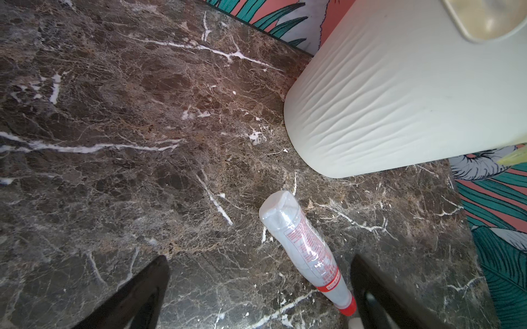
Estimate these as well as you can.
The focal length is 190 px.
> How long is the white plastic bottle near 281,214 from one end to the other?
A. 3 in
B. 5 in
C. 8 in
C
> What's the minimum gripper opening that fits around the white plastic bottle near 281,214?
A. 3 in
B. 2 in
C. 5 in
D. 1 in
B
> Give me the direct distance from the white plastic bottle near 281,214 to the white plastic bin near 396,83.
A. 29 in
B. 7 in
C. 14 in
B
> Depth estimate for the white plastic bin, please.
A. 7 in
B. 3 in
A
